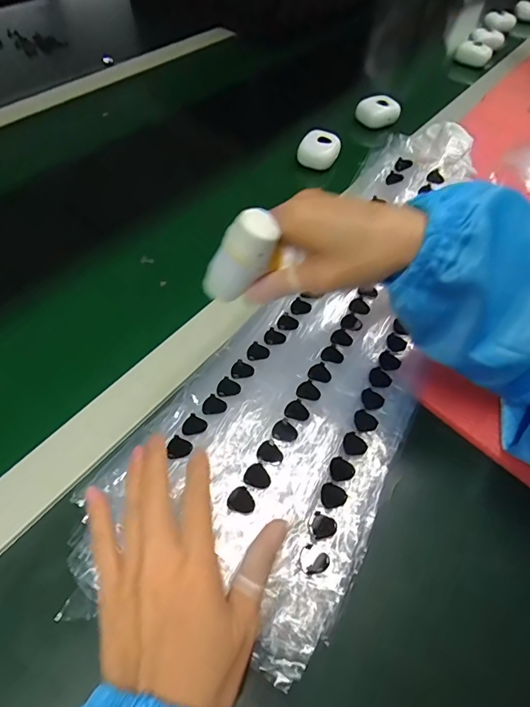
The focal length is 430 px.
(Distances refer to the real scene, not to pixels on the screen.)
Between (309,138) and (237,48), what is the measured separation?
1.330ft

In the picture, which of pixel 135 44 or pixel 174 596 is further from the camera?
pixel 135 44

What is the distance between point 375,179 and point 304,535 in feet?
1.165

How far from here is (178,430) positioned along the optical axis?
0.297 m

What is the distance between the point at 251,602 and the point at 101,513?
0.310 feet

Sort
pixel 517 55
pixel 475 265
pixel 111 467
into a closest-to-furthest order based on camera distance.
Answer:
1. pixel 475 265
2. pixel 111 467
3. pixel 517 55

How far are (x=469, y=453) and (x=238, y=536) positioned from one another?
0.183m

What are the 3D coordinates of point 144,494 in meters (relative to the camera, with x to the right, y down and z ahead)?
(-0.065, 0.076, 0.231)

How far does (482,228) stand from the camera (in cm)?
22.9

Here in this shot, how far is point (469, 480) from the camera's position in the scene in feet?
1.034

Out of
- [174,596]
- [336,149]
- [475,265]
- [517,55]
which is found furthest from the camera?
[517,55]

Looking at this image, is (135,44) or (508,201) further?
(135,44)

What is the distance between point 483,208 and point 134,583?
0.263m

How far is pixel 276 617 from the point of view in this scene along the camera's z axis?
244mm

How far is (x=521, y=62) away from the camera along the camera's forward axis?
678mm

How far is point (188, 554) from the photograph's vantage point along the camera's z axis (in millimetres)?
210

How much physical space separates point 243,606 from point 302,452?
0.109 meters

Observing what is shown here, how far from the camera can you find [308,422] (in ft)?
1.006

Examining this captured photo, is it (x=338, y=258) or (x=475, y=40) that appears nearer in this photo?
(x=338, y=258)

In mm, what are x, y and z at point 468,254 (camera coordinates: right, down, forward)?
(110, -53, 231)

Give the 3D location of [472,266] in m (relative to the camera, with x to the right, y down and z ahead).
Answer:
(0.112, -0.047, 0.232)

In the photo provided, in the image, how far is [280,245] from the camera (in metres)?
0.257

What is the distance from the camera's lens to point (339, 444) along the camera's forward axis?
30.2 centimetres
